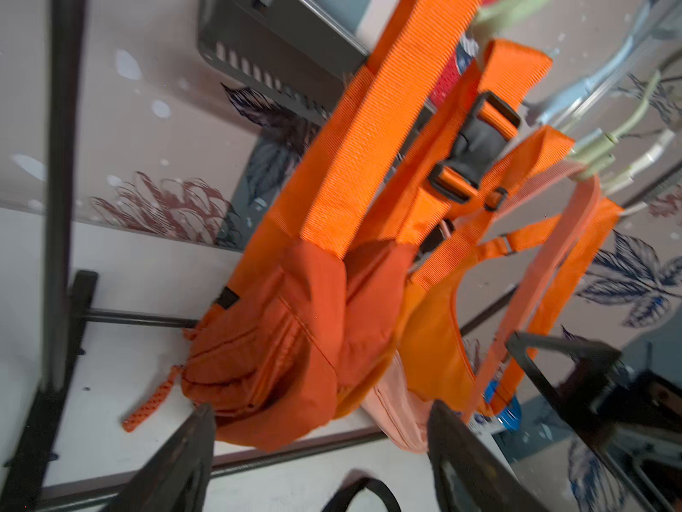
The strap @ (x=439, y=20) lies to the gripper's right.
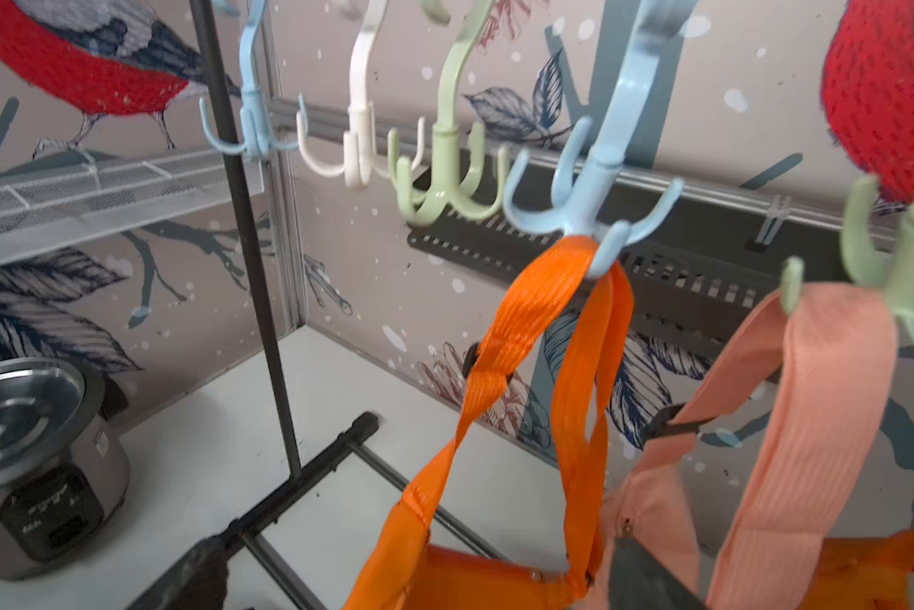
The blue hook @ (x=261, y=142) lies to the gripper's left.
